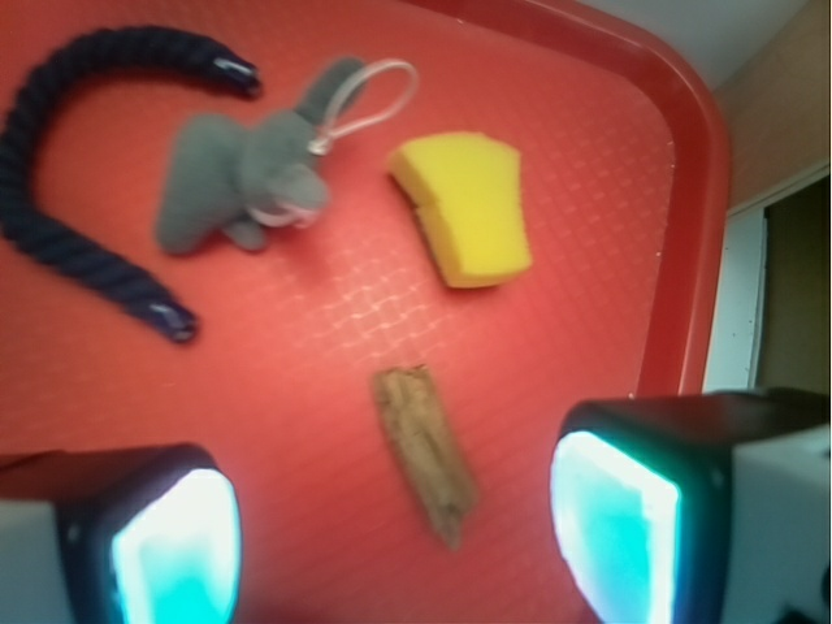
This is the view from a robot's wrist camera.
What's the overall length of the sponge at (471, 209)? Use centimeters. The longest measurement of the sponge at (471, 209) is around 5.5 cm.
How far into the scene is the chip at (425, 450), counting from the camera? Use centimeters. The distance from the camera to the chip at (425, 450) is 14.1 cm.
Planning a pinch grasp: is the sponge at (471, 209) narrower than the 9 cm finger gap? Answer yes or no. yes
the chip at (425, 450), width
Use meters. Measured across, the chip at (425, 450) comes to 0.021 m.
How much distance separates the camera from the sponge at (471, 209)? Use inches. The sponge at (471, 209) appears at a camera distance of 5.7 in.
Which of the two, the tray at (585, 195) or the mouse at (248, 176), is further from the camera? As for the tray at (585, 195) and the mouse at (248, 176), the farther away is the tray.
